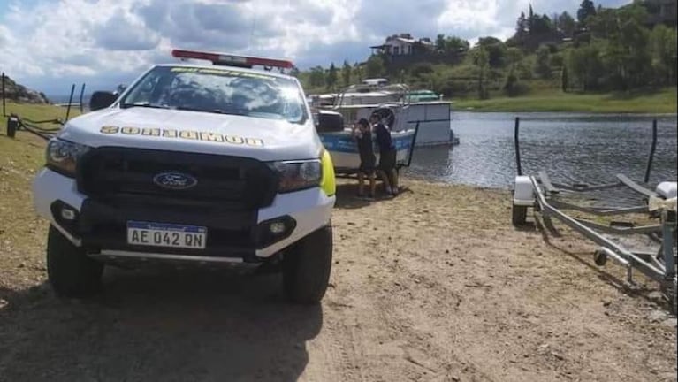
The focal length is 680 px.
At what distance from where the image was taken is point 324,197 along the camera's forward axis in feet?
14.9

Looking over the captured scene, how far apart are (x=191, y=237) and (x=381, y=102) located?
18.3 metres

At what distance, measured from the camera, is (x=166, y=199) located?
13.6 feet

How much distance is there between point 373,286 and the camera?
19.6ft

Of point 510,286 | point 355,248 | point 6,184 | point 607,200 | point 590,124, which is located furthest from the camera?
point 590,124

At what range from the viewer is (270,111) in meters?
5.51

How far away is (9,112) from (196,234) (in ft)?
105

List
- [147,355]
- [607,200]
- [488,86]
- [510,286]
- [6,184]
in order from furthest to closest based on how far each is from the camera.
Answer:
[488,86] → [607,200] → [6,184] → [510,286] → [147,355]

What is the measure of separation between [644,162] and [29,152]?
16158mm

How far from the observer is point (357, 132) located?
13.6 metres

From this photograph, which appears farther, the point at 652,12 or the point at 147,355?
the point at 147,355

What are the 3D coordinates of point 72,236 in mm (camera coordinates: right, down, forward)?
(-1615, 275, 4141)

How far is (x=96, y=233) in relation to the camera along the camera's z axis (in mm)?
4098

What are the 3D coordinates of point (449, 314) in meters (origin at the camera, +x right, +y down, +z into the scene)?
(0.85, 0.95, 5.27)

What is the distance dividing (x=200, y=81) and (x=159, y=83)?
341mm

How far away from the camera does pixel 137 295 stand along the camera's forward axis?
5.13 metres

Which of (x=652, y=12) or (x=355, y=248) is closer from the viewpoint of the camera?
(x=652, y=12)

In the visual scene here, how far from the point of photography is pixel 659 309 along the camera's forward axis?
216 inches

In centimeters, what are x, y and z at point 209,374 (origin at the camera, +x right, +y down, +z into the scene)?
(-73, 104, 387)

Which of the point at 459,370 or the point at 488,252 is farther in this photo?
the point at 488,252

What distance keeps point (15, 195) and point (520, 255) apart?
6664 mm

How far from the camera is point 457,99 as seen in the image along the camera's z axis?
234 ft

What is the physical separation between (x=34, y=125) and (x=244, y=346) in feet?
76.4
